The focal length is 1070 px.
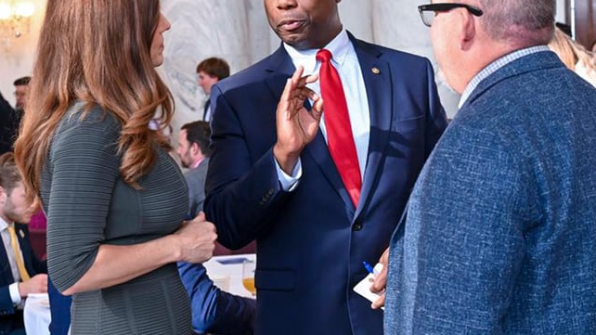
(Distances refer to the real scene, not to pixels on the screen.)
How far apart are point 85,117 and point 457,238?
0.91 metres

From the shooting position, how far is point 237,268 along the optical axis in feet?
14.3

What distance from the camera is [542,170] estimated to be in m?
1.54

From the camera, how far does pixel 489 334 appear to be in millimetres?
1529

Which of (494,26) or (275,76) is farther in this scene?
(275,76)

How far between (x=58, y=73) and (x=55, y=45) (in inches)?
2.6

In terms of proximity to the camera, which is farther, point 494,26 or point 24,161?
point 24,161

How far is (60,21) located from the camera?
2.22m

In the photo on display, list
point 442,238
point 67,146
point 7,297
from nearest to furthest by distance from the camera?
point 442,238 → point 67,146 → point 7,297

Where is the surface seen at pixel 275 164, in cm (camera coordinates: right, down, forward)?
(-5, -1, 238)

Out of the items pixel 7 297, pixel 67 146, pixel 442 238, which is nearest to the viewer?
pixel 442 238

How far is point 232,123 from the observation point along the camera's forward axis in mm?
2529

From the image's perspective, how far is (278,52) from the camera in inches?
104

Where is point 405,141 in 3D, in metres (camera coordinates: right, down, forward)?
(0.25, -0.06, 2.53)

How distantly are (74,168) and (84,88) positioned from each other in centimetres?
19

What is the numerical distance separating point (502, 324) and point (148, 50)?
3.40 feet

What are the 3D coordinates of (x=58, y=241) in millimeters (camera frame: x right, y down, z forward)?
(-468, 145, 2115)

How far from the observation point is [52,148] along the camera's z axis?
214cm

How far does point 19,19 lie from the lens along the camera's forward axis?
34.0ft

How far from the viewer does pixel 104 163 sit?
213 cm

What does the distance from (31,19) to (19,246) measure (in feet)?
20.9

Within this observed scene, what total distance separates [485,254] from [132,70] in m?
0.99
